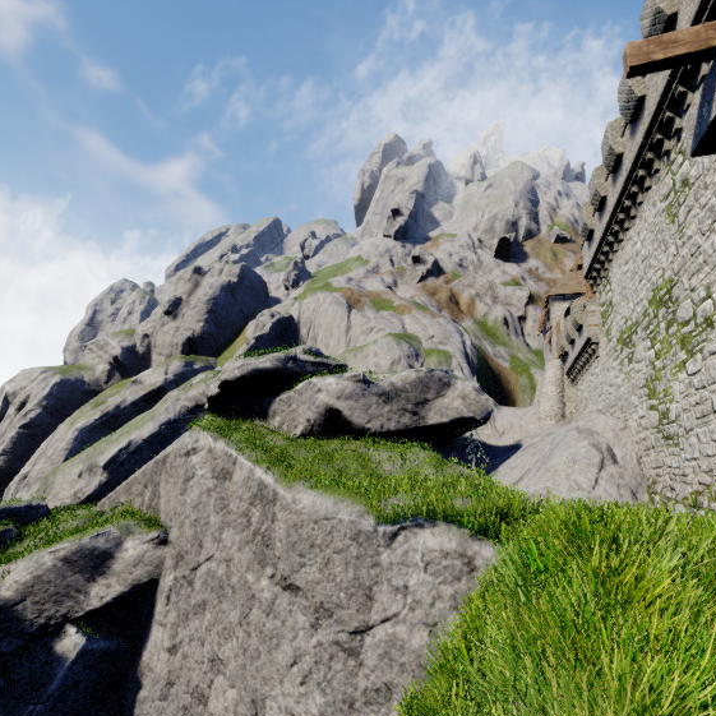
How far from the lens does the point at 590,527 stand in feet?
21.8

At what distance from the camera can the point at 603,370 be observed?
82.7ft

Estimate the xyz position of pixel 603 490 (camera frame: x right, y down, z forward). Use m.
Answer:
(10.72, 5.83, 18.21)

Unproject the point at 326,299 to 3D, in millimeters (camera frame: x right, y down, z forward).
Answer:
(-4434, -7974, 55526)

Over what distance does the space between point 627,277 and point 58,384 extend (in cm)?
6345

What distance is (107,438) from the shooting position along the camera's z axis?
34927 mm

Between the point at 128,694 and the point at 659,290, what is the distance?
1300 inches

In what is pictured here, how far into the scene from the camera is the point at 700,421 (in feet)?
44.3

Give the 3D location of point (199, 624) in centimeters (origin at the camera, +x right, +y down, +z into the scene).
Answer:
(-790, 1327, 1984)

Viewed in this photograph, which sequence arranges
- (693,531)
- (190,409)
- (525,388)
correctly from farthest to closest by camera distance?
(525,388) → (190,409) → (693,531)

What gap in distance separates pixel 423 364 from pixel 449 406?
1419 centimetres

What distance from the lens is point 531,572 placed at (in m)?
5.90

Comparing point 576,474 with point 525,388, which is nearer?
point 576,474

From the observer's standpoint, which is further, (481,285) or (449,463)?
(481,285)

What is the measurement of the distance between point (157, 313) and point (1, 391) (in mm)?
23124

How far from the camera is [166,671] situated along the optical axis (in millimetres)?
21078

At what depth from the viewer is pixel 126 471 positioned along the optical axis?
33.3 meters

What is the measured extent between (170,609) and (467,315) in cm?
5176

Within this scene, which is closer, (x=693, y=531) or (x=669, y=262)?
(x=693, y=531)

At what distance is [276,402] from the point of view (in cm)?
2672

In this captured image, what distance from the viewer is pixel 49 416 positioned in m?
52.0

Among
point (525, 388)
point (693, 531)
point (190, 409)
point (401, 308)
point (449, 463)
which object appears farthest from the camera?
point (401, 308)

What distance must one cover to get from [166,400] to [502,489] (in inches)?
1320
